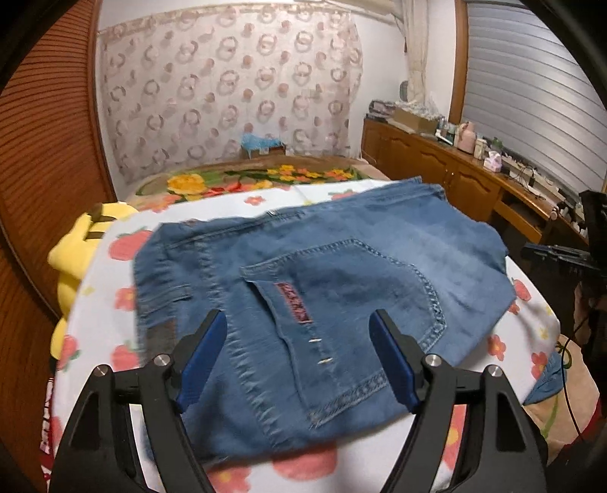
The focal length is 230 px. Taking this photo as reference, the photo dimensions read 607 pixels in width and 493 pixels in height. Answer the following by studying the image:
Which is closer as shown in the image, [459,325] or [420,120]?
[459,325]

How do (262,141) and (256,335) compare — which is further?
(262,141)

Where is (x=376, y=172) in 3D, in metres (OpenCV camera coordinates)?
(0.500, -0.517, 1.363)

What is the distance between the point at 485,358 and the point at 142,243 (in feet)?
1.508

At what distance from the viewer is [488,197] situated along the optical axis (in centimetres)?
101.2

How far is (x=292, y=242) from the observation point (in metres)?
0.255

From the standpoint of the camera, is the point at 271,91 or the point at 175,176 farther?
the point at 271,91

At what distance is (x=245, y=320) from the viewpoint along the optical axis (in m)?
0.184

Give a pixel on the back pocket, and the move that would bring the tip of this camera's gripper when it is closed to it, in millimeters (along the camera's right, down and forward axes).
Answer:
(353, 300), offset (49, 5, 68)

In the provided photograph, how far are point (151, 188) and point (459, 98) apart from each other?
2292 mm

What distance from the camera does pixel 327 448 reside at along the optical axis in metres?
0.124

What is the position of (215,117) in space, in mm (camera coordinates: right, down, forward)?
(-668, -1123, 1619)

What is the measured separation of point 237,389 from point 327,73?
2.231 m

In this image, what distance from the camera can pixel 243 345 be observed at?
16.5 cm

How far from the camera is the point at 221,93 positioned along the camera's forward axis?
150.2 centimetres

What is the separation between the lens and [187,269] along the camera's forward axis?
214 millimetres

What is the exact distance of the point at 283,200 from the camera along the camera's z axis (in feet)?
1.276

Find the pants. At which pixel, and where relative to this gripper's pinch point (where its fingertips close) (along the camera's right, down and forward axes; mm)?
[323, 288], offset (23, -4, 79)

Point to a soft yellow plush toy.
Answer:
(76, 247)

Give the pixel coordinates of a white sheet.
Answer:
[95, 341]

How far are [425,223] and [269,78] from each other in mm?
1897
